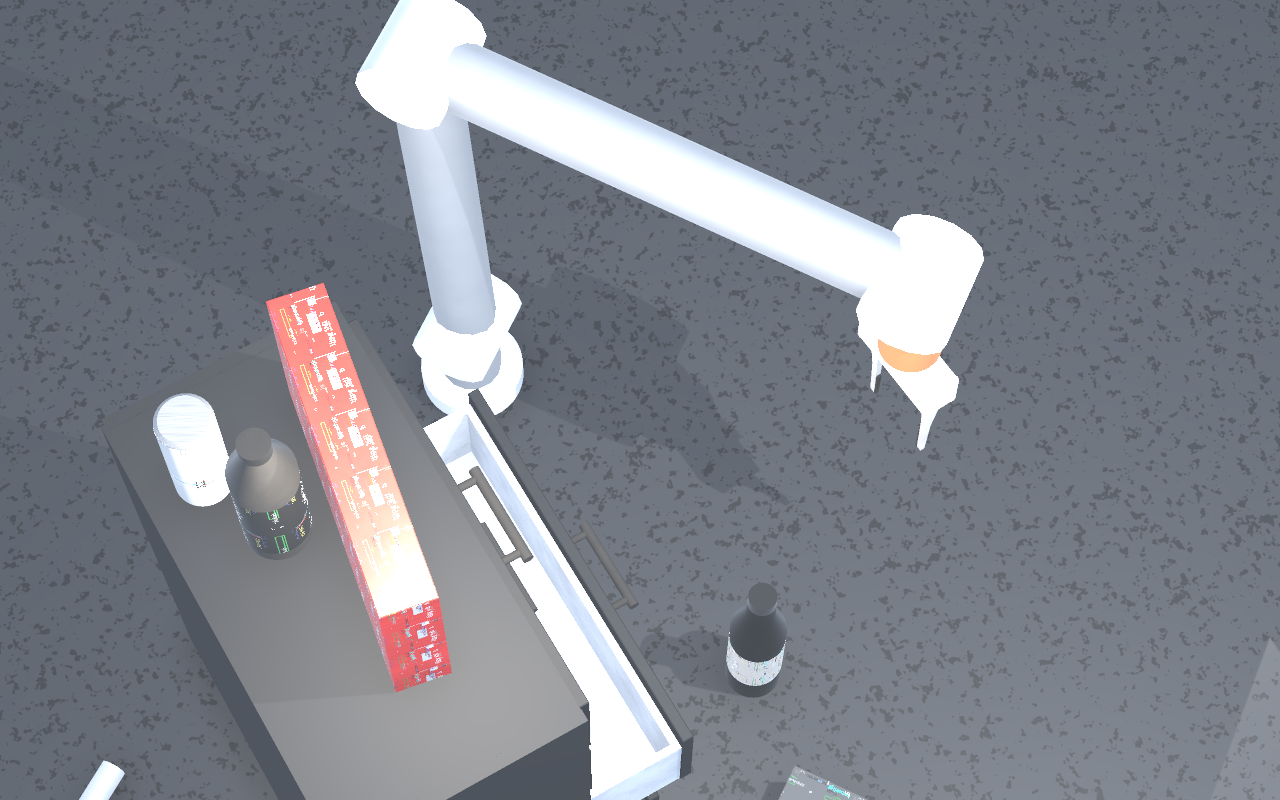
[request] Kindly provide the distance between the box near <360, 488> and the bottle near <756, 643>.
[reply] About 0.69m, straight-line.
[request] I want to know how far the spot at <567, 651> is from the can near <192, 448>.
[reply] They're about 0.62m apart.
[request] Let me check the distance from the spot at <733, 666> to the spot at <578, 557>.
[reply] 0.27m
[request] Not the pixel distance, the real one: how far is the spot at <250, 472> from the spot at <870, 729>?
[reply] Around 0.93m, point to point.
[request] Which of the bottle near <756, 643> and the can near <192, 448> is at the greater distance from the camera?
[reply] The bottle is further away.
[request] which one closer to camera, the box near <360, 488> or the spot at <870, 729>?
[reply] The box near <360, 488> sits closer.
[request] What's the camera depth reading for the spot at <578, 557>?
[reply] Looks like 2.70m.
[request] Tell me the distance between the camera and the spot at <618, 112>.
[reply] The spot at <618, 112> sits about 2.46m away.
